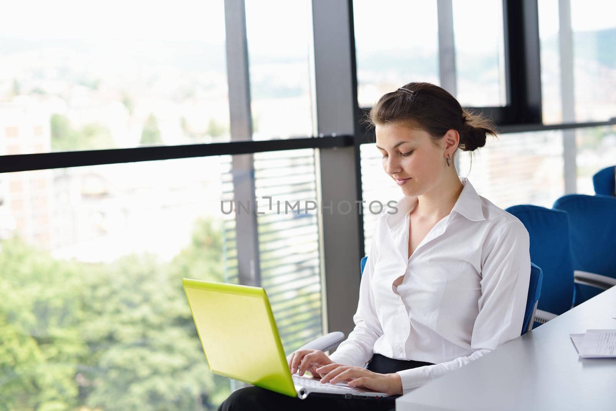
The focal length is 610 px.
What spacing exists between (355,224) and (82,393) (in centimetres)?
134

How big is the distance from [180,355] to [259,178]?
86cm

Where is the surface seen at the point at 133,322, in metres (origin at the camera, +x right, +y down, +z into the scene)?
(-0.71, 0.48, 2.47)

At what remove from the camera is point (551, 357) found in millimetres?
1475

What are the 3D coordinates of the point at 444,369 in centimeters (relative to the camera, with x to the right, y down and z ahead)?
(38, 46, 169)

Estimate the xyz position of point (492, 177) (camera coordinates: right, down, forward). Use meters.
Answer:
(1.34, -0.20, 4.38)

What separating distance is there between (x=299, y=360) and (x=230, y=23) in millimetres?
1561

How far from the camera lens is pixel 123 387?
243 cm

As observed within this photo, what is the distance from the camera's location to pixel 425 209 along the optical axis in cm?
199

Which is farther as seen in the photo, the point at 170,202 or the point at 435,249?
the point at 170,202

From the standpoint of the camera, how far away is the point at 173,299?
260 cm

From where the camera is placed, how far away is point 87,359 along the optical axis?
2.33 meters

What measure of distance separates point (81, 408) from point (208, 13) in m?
1.67

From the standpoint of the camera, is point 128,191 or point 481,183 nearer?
point 128,191

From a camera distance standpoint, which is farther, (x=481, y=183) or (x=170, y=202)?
(x=481, y=183)

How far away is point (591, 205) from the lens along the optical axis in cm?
300

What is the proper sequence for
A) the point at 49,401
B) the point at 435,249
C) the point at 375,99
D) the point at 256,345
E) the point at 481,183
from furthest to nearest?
the point at 481,183, the point at 375,99, the point at 49,401, the point at 435,249, the point at 256,345

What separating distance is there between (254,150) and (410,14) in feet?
5.07

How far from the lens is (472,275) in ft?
5.79

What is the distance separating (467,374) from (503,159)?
3.36 meters

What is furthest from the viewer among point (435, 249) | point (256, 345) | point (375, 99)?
point (375, 99)

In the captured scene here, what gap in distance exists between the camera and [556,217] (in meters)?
2.50

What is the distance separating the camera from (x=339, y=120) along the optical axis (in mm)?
2781
